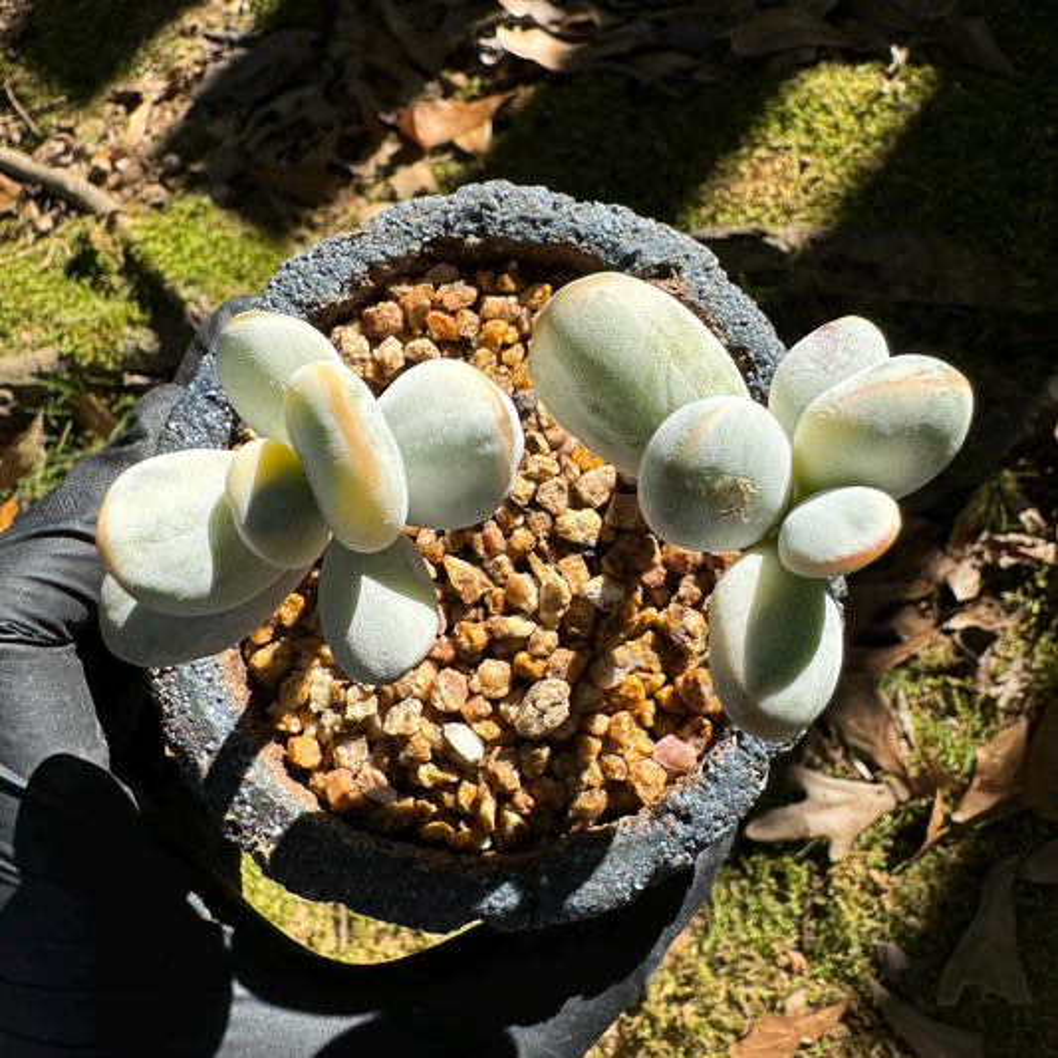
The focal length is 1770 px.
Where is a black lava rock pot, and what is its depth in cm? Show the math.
Position in the image: (249, 743)
Edges: (421, 927), (505, 183)
Span in pixels = sqrt((505 - 421)^2 + (927 - 183)^2) = 749 px
Physical span: about 10.6 cm
Distance from the camera = focal length * physical span / span in pixels = 1770 * 10.6 / 749 = 25.0 cm
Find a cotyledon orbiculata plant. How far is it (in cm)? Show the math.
Position in the image: (753, 467)
Edges: (602, 272), (840, 665)
Span in pixels = sqrt((840 - 602)^2 + (665 - 272)^2) = 459 px
Physical span: about 5.3 cm
Distance from the camera = focal length * physical span / span in pixels = 1770 * 5.3 / 459 = 20.4 cm
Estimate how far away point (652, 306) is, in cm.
20.8
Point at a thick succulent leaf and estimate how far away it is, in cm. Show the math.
Position in the image: (624, 362)
Edges: (532, 346), (745, 386)
Span in pixels = sqrt((745 - 532)^2 + (386 - 346)^2) = 217 px
Physical span: about 2.5 cm
Distance from the camera = focal length * physical span / span in pixels = 1770 * 2.5 / 217 = 20.4 cm
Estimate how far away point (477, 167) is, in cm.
37.7
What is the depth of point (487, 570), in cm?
26.2
